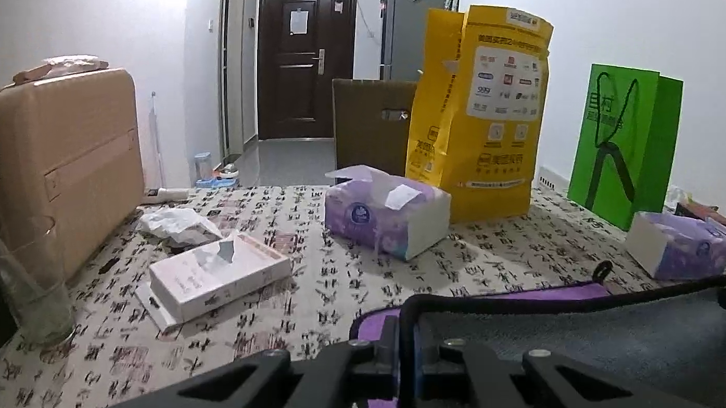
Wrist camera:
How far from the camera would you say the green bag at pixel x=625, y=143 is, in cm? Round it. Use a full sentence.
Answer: The green bag at pixel x=625, y=143 lies at roughly 57 cm from the camera.
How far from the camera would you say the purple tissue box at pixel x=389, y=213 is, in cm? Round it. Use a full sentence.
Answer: The purple tissue box at pixel x=389, y=213 lies at roughly 44 cm from the camera.
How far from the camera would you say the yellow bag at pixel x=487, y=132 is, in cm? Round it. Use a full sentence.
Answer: The yellow bag at pixel x=487, y=132 lies at roughly 49 cm from the camera.
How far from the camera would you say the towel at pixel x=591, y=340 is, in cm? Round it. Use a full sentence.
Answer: The towel at pixel x=591, y=340 lies at roughly 19 cm from the camera.
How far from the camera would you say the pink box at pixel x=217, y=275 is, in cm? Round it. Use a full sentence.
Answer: The pink box at pixel x=217, y=275 lies at roughly 35 cm from the camera.
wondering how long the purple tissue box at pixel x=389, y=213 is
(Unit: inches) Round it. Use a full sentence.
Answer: The overall length of the purple tissue box at pixel x=389, y=213 works out to 6 in.
